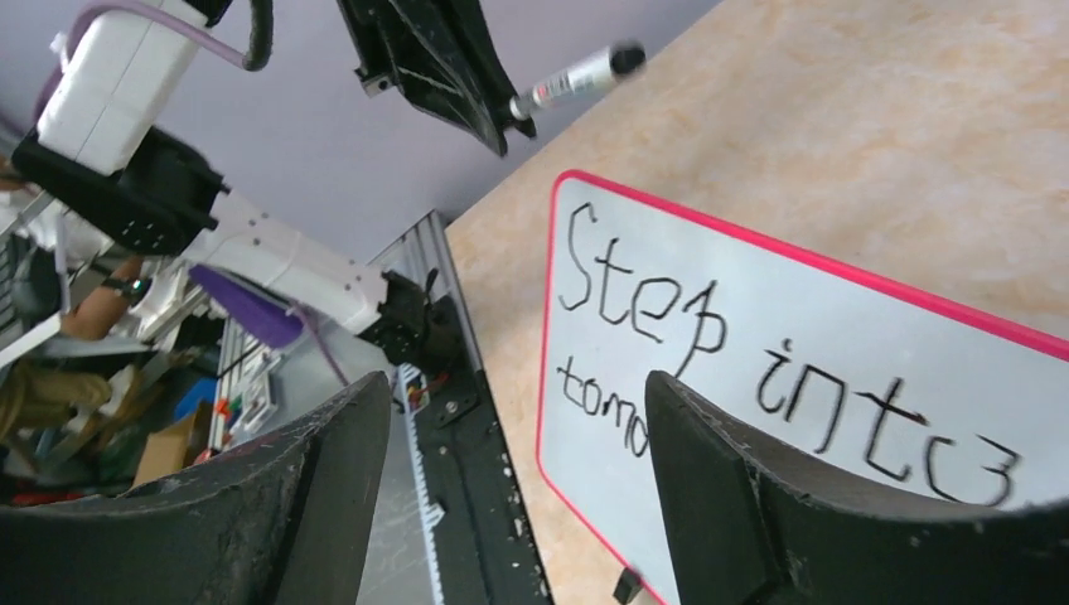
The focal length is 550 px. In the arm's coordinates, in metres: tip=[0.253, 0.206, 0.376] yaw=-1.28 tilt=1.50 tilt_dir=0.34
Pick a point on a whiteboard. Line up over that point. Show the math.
Whiteboard: at (900, 383)
Where the gripper would land: (792, 573)
Offset right in the image ≈ 0.096 m
Offset up in the image ≈ 0.039 m
Image right, in the arm's axes = (cos(yaw), sin(yaw)) = (cos(-1.28), sin(-1.28)) = (0.287, -0.958)
Image up, in the arm's axes = (-sin(yaw), cos(yaw)) = (0.958, 0.287)
Move = offset right * image right + offset up * image up = 0.096 * (0.287, -0.958) + 0.039 * (0.958, 0.287) = (0.065, -0.081) m
Goal = tip + move = (0.253, 0.206) + (0.065, -0.081) = (0.318, 0.125) m
Length of the move = sqrt(0.065^2 + (-0.081)^2) = 0.104 m
Lined up before the move (within 0.02 m)? 0.104 >= 0.02, so no
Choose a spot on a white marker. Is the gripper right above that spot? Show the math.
White marker: at (569, 85)
Where the gripper would land: (792, 573)
Offset right in the image ≈ 0.017 m, ignoring height (the point only appears left of the landing spot because of the viewpoint)
Offset up in the image ≈ 0.136 m
Image right, in the arm's axes = (cos(yaw), sin(yaw)) = (cos(-1.28), sin(-1.28)) = (0.287, -0.958)
Image up, in the arm's axes = (-sin(yaw), cos(yaw)) = (0.958, 0.287)
Move = offset right * image right + offset up * image up = 0.017 * (0.287, -0.958) + 0.136 * (0.958, 0.287) = (0.135, 0.023) m
Goal = tip + move = (0.253, 0.206) + (0.135, 0.023) = (0.388, 0.229) m
Length of the move = sqrt(0.135^2 + 0.023^2) = 0.137 m
Lined up (within 0.02 m)? 0.137 >= 0.02, so no
